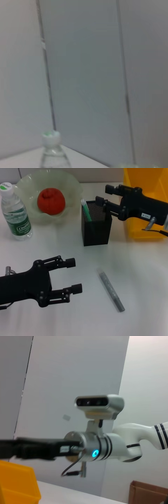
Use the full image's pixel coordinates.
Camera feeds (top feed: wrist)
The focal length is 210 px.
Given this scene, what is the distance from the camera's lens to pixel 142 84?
0.500 m

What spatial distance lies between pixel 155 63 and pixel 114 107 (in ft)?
0.566

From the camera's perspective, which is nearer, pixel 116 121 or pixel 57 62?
pixel 116 121

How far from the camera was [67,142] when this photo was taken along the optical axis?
31.99 inches

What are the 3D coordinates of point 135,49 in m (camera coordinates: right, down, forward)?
(0.121, -0.080, 0.500)

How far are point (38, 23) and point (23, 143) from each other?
46.9 cm

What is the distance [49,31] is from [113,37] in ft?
1.097

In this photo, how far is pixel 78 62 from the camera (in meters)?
0.683

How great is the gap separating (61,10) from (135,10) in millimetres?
314

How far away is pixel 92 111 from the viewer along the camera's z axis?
662 mm

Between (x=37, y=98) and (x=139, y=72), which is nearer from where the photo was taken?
(x=139, y=72)

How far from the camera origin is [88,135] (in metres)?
0.697

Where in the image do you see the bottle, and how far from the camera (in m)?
[52, 148], 0.378 m

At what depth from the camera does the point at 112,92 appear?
58.2 cm

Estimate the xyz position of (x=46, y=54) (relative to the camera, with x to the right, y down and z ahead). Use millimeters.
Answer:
(-151, -120, 847)

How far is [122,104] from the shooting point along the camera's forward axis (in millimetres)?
559

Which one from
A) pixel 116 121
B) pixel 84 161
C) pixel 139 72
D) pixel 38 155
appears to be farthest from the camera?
pixel 38 155

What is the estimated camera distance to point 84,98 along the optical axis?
0.686 m
